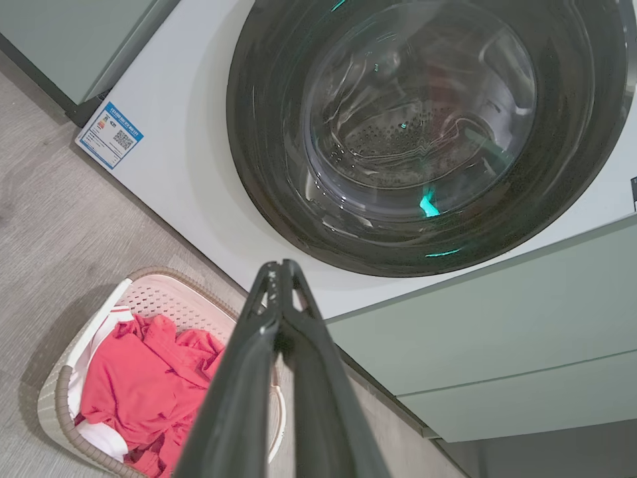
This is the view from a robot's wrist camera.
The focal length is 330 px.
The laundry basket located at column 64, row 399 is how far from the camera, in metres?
0.279
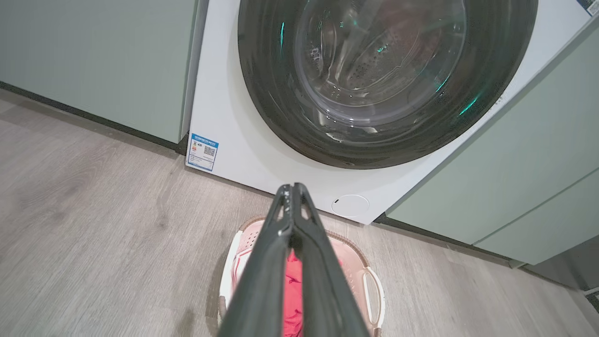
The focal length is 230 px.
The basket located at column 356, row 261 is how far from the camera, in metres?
0.512
